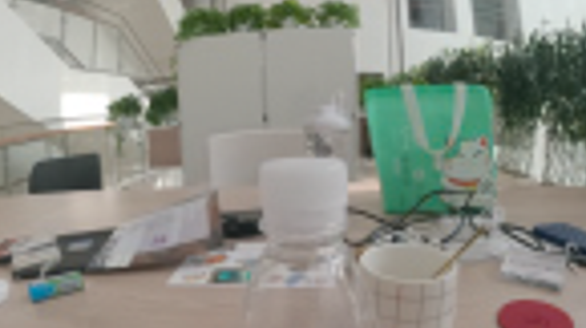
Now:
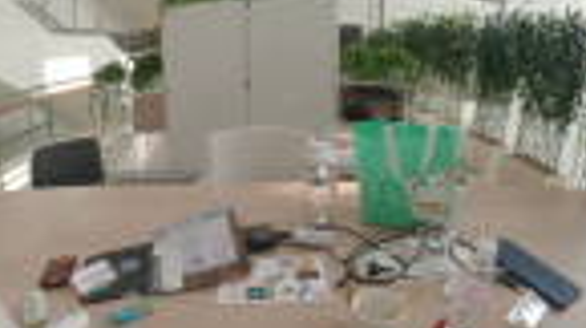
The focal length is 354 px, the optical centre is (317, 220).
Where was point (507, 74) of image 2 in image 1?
[530, 101]
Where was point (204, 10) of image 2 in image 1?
[219, 42]
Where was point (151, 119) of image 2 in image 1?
[166, 155]
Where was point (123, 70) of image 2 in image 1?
[139, 105]
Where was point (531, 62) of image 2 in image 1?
[553, 84]
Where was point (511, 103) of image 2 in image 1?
[536, 130]
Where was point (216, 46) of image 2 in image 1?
[232, 80]
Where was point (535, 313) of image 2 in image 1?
out of view
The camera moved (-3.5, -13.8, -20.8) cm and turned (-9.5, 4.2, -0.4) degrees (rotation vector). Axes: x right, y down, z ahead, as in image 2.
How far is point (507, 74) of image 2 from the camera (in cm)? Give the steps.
In image 1: (530, 101)
Lens distortion: too large to triangulate
Depth by eye ≈ 289.8 cm
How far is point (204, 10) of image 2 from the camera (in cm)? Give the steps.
In image 1: (219, 42)
Lens distortion: too large to triangulate
Depth by eye ≈ 254.4 cm
